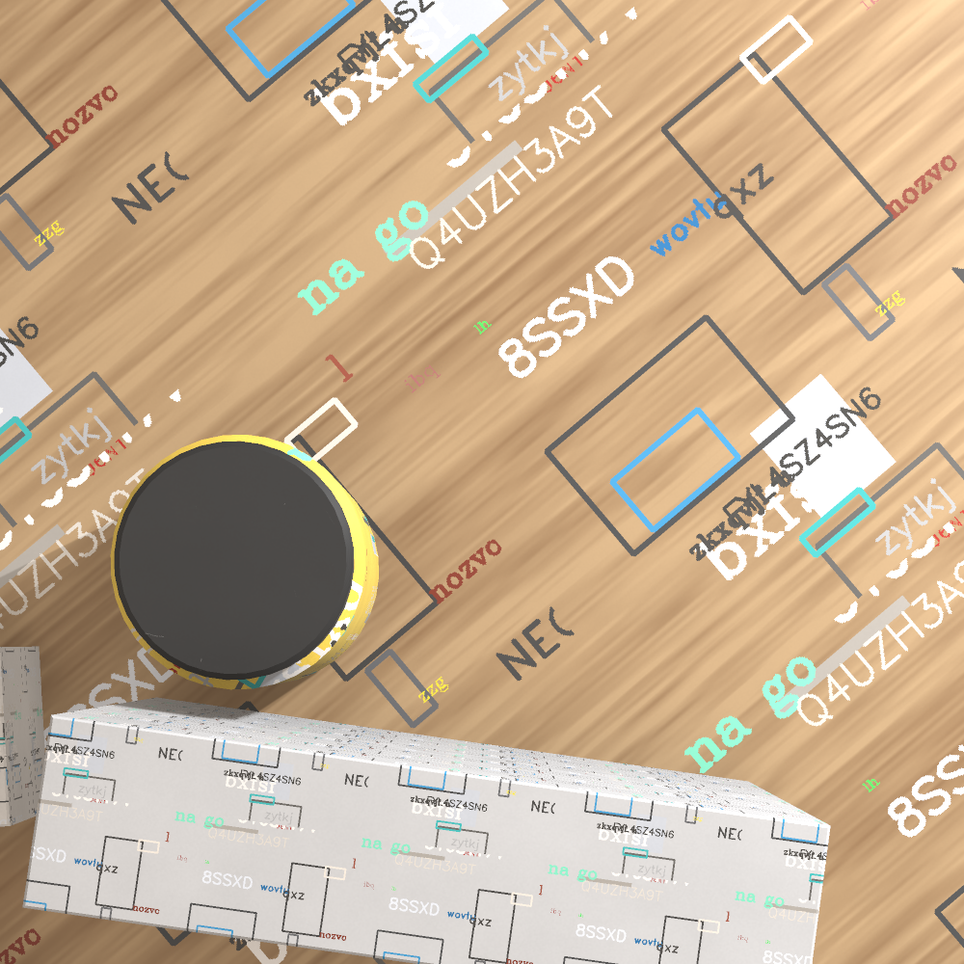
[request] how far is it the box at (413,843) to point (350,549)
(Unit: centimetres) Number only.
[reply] 15.7
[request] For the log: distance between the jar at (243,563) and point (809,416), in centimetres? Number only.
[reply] 25.9
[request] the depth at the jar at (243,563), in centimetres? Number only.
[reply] 99.1
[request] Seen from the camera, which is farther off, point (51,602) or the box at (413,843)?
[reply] point (51,602)
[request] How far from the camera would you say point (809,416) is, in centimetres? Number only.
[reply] 114.4
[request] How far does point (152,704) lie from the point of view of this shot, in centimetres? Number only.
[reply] 106.2
